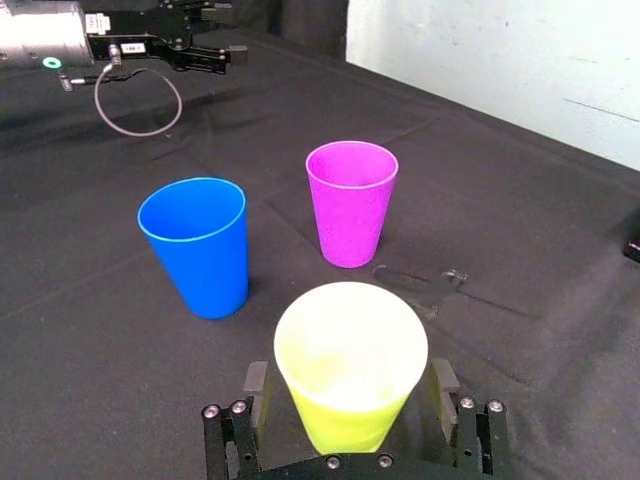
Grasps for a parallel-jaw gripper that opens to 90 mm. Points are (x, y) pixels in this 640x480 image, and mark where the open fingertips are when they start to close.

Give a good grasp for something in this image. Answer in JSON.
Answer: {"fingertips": [[294, 194], [408, 199]]}

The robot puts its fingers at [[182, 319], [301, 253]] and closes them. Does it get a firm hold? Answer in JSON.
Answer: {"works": false, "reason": "slips"}

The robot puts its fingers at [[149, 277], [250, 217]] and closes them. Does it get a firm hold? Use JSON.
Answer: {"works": true}

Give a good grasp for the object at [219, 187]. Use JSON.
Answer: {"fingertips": [[134, 261], [266, 227]]}

